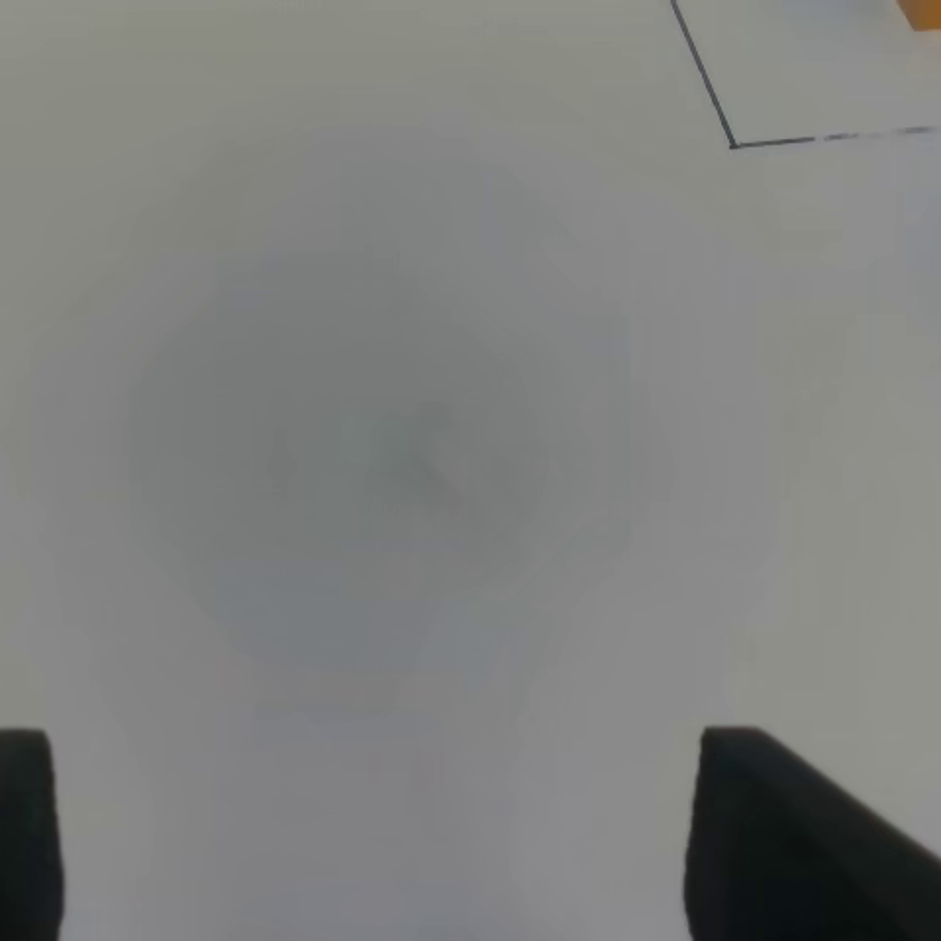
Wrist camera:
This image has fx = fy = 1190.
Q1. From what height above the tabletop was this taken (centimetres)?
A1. 33.8

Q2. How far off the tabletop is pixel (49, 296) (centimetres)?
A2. 0.0

